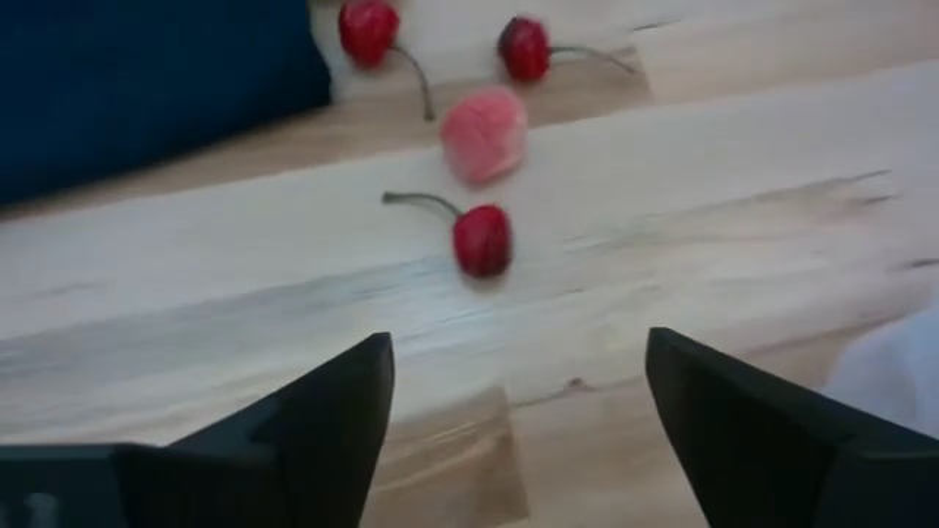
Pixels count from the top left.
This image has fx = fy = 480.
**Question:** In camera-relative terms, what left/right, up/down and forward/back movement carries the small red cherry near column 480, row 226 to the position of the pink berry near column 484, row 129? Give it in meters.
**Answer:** right: 0.002 meters, up: 0.032 meters and forward: 0.005 meters

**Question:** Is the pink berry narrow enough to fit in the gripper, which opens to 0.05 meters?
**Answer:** yes

